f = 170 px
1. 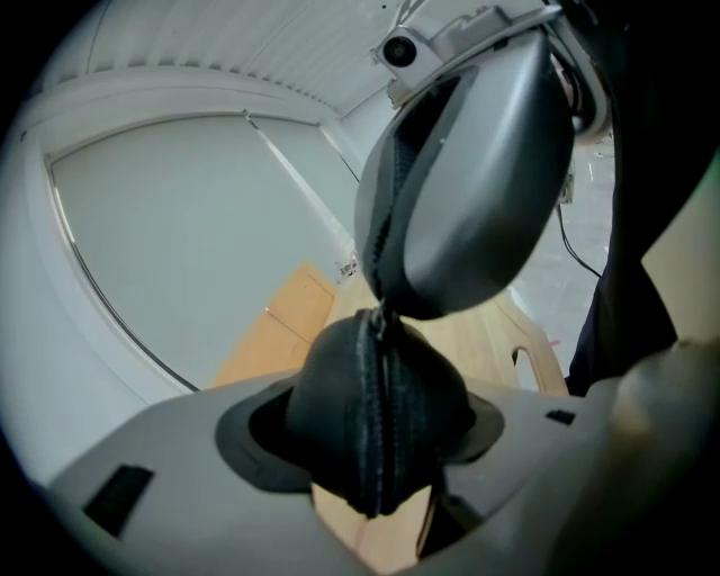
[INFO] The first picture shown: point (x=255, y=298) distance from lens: 0.82m
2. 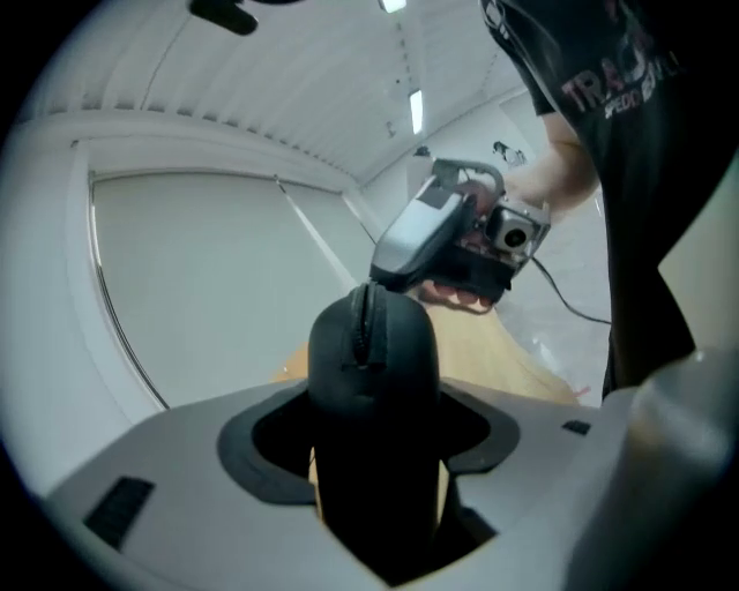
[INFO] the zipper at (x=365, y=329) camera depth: 0.08m
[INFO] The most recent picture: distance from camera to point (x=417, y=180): 0.15m
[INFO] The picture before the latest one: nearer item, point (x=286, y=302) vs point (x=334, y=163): Point (x=286, y=302)
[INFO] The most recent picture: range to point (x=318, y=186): 2.49m
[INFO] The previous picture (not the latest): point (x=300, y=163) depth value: 1.64m
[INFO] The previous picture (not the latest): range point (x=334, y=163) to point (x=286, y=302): 2.57m
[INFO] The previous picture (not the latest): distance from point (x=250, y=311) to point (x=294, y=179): 1.39m
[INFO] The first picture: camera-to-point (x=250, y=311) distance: 0.77m
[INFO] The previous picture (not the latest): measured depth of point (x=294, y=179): 1.48m
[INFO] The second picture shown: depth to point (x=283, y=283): 1.14m
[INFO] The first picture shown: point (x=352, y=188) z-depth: 2.53m
